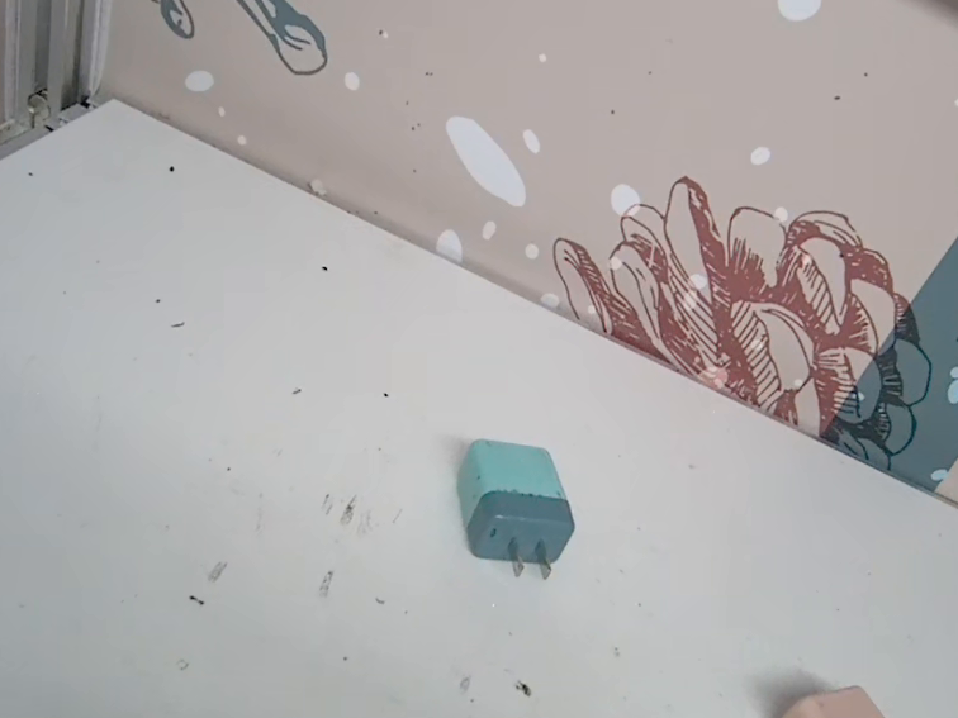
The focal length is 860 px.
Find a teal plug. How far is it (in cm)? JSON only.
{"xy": [512, 499], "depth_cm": 35.8}
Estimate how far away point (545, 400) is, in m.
0.462
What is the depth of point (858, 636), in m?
0.422
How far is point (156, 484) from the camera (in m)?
0.330
